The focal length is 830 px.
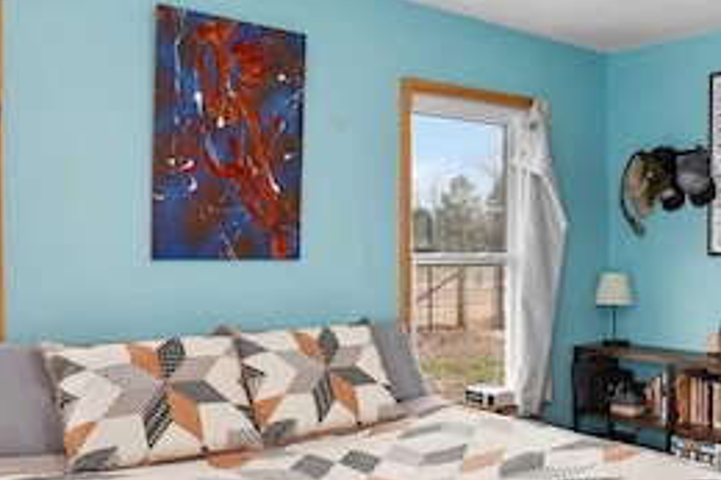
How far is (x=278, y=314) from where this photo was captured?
3411mm

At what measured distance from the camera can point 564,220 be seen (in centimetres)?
426

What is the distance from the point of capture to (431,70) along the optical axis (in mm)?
3873

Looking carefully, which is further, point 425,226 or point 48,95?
point 425,226

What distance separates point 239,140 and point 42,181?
746mm

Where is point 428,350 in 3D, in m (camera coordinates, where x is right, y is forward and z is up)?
(0.34, 4.02, -0.55)

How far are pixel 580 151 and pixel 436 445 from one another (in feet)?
7.87

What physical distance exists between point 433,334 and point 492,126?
43.9 inches

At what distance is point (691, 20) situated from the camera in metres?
3.96

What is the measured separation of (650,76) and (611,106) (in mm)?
293

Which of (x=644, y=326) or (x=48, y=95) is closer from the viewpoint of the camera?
(x=48, y=95)

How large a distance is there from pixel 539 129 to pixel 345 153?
1156 mm

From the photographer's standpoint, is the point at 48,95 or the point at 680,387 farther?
the point at 680,387

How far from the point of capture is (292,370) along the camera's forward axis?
9.42 feet

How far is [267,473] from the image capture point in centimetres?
242

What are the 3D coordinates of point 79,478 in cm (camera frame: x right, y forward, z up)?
(-77, 233, -66)

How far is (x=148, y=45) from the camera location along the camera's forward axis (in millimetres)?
3099

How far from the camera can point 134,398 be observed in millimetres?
2558

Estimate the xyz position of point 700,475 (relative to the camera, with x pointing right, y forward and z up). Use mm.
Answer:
(965, 2264, -668)

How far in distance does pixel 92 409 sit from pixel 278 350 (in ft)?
2.20

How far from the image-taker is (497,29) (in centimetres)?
413
